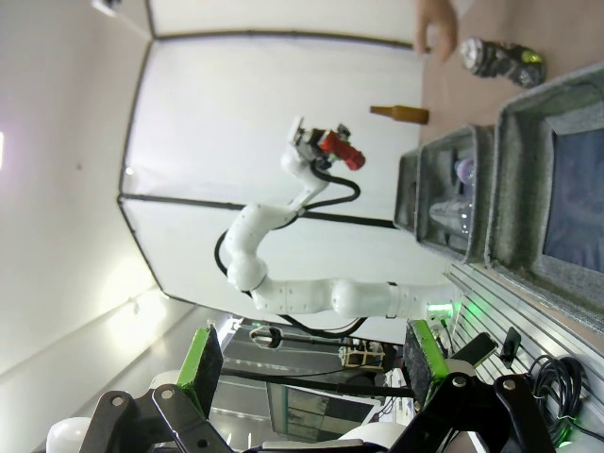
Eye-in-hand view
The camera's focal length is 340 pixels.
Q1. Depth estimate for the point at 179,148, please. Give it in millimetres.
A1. about 1572 mm

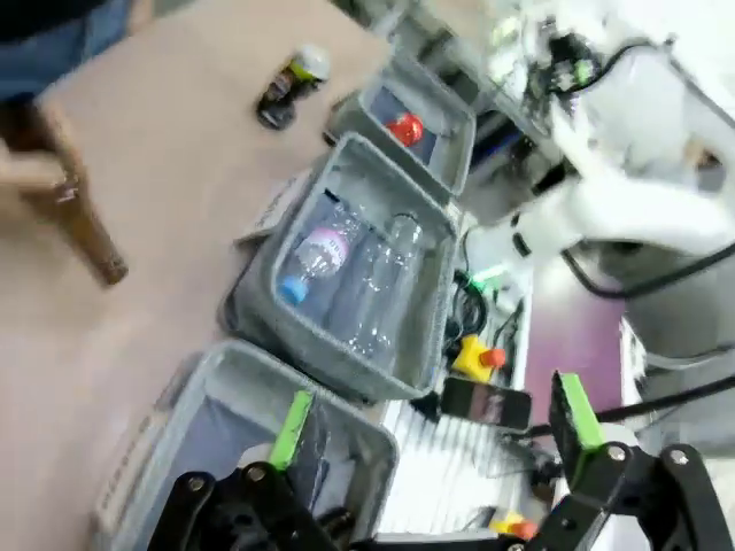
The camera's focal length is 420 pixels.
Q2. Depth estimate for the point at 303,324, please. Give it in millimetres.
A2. about 364 mm

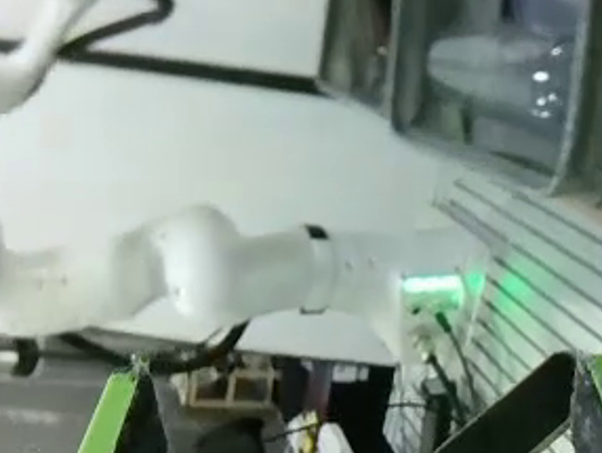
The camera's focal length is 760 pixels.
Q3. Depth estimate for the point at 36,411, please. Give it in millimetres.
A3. about 3463 mm

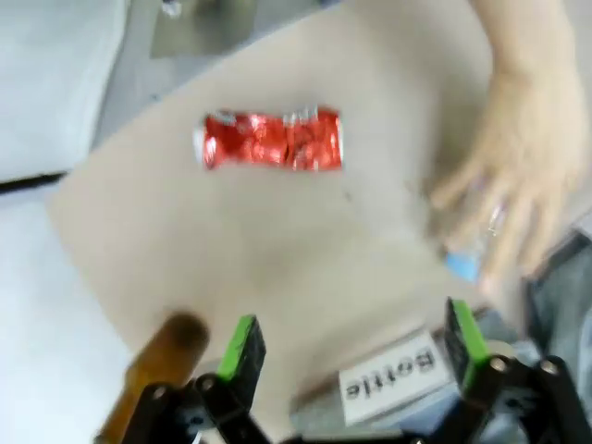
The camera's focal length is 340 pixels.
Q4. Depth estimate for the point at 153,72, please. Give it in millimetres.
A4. about 1120 mm

